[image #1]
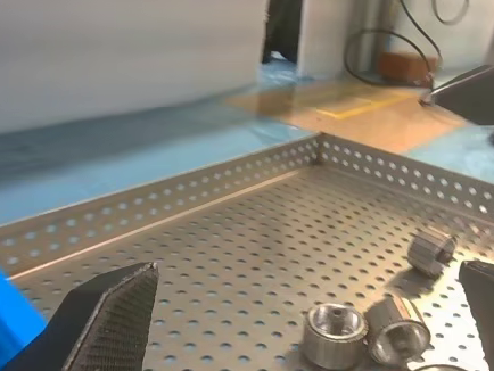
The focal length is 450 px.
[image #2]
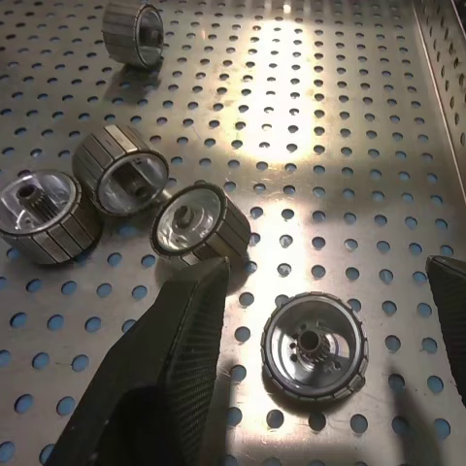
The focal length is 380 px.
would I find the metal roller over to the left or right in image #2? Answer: left
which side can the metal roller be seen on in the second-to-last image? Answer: right
